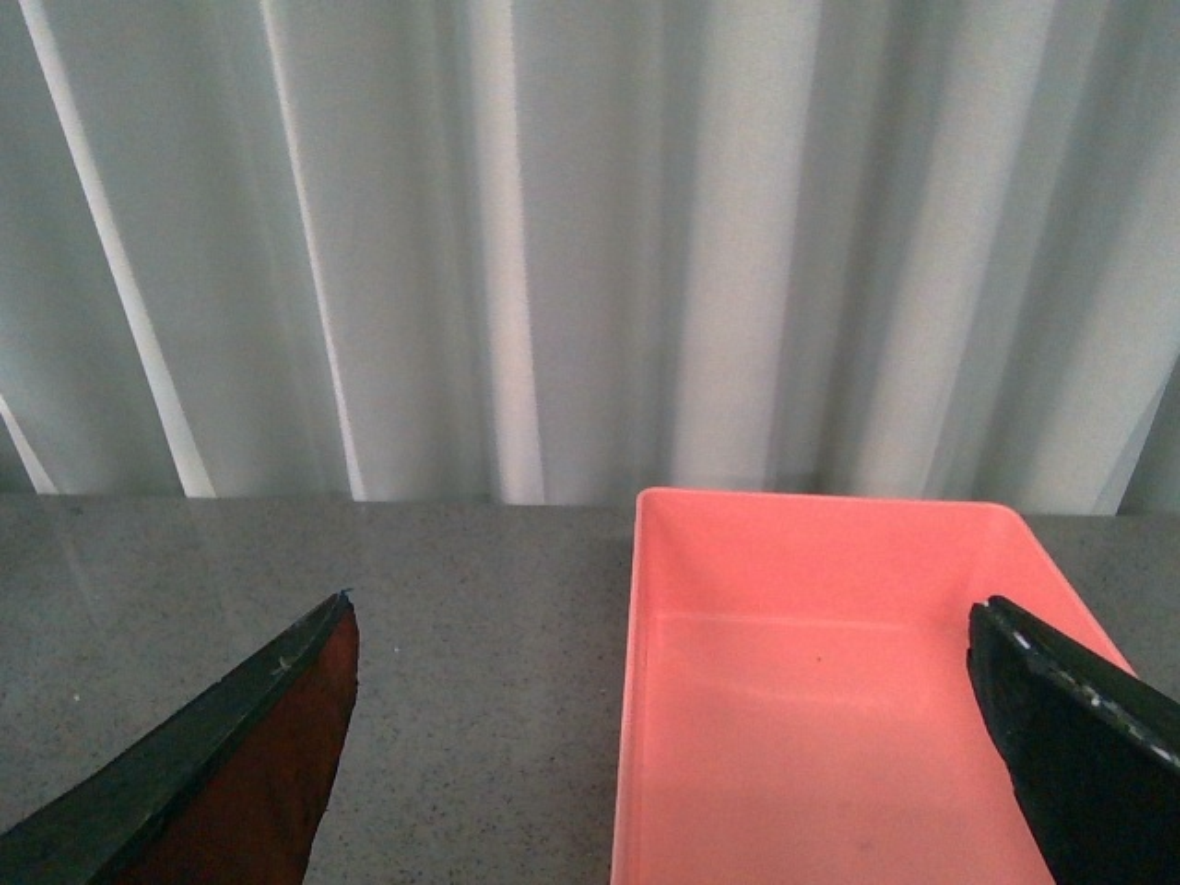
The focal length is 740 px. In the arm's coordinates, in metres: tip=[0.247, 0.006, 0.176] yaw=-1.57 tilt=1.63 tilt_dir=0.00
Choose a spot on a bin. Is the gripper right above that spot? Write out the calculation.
Bin: pixel (828, 701)
Going straight down, the gripper lands: below the image
Gap right in the image ≈ 0.136 m
Gap up in the image ≈ 0.266 m
Image right, in the arm's axes = (cos(yaw), sin(yaw)) = (cos(-1.57), sin(-1.57)) = (0.001, -1.000)
Image up, in the arm's axes = (-sin(yaw), cos(yaw)) = (1.000, 0.001)
Move = gap right × image right + gap up × image up = 0.136 × (0.001, -1.000) + 0.266 × (1.000, 0.001) = (0.266, -0.136) m
Target = tip + move = (0.247, 0.006) + (0.266, -0.136) = (0.513, -0.130) m
Length of the move = √(0.266² + (-0.136)²) = 0.299 m
Lined up (within 0.02 m)? 0.299 ≥ 0.02, so no
